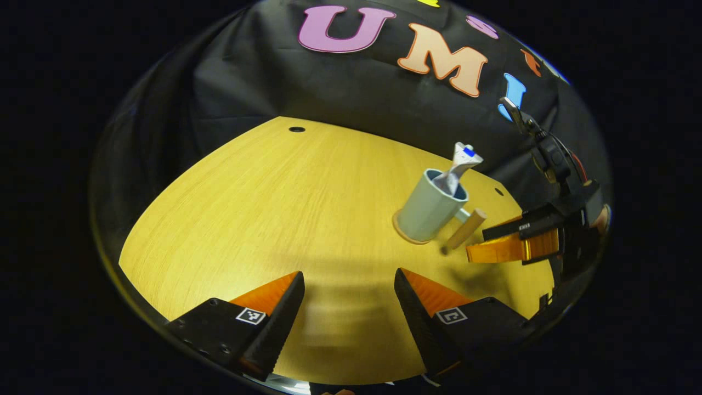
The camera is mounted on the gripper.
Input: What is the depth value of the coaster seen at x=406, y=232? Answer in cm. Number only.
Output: 24.4
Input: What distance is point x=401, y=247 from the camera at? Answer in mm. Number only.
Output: 237
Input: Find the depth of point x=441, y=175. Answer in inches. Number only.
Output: 8.1
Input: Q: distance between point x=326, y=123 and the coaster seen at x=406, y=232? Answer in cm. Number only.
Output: 53.6
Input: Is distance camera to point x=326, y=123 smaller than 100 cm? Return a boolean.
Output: true
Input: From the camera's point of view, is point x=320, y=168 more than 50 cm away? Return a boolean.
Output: false
